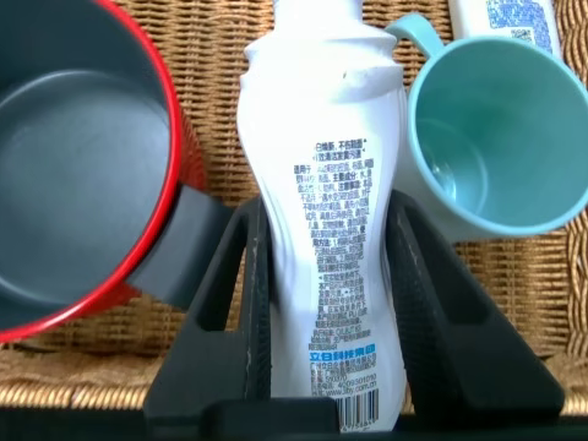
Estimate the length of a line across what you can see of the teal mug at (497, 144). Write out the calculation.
True size ≈ 7.9 cm
Edges: (492, 35), (502, 236)
Size in pixels = √((502 − 492)² + (236 − 35)²) = 201 px
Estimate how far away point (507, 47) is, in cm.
15.8
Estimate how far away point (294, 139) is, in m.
0.099
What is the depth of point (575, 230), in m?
0.234
